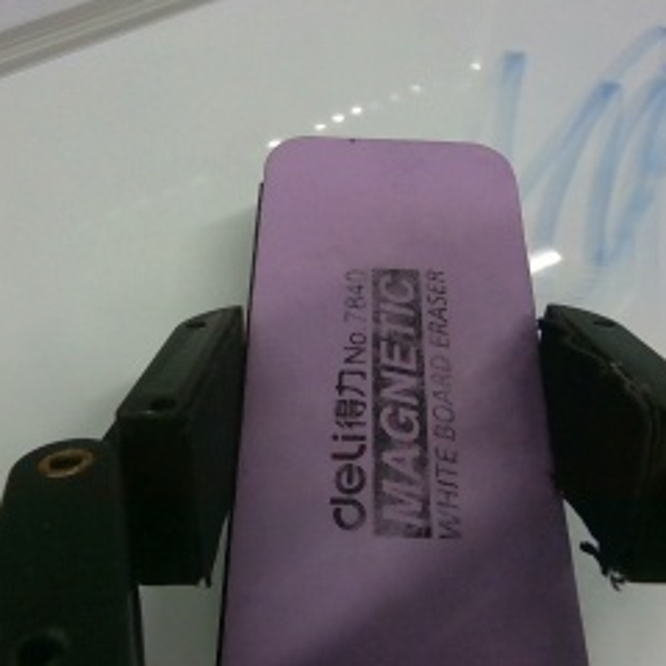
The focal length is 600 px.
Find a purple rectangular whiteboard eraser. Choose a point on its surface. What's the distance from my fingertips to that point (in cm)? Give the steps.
Where the fingertips would meet: pixel (387, 373), depth ~ 11.4 cm
Purple rectangular whiteboard eraser: pixel (403, 567), depth ~ 7.8 cm
Forward = object depth - fingertip depth = 7.8 - 11.4 = -3.6 cm
Right of the fingertips ~ -0.1 cm
Down from the fingertips ~ 2.3 cm
Straight-line distance = sqrt(forward**2 + right**2 + down**2) = sqrt((-3.6)**2 + (-0.1)**2 + 2.3**2) = 4.3 cm
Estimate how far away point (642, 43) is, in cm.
17.9
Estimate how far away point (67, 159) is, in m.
0.16
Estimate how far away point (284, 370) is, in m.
0.09
